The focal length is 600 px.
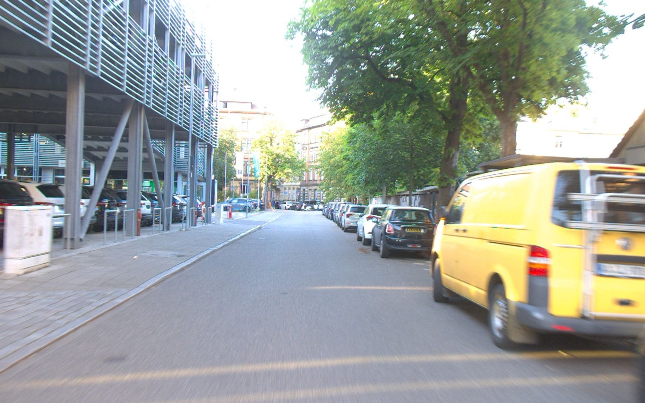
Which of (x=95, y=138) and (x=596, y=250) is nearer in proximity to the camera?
(x=596, y=250)

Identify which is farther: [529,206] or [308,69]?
[308,69]

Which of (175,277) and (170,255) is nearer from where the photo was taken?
(175,277)

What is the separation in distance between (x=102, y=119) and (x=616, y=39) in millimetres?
26174

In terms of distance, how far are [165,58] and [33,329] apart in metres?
17.2

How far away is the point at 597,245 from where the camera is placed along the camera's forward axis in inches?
211

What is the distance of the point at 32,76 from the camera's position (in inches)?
793

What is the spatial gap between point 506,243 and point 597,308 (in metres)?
1.22

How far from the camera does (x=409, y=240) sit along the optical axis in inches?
648

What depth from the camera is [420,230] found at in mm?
16618

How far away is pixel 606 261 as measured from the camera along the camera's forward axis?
18.9 ft

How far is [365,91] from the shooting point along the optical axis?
2591cm

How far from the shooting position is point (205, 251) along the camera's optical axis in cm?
1661

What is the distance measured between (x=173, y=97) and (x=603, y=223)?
21062mm

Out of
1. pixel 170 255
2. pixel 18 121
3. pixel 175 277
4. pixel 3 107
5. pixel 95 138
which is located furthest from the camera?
pixel 95 138

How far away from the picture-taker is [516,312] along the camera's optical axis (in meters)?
6.23

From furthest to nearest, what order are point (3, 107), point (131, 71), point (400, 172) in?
1. point (400, 172)
2. point (3, 107)
3. point (131, 71)

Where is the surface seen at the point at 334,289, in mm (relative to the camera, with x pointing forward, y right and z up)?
(10161, 193, -1422)

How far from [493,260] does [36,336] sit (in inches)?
203

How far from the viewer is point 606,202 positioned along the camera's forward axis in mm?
5527

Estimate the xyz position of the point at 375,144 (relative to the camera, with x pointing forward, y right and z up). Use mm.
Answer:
(32399, 2863, 2955)

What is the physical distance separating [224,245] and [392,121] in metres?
12.4

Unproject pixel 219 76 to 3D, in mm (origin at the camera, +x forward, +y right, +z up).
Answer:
(36072, -6202, 7157)
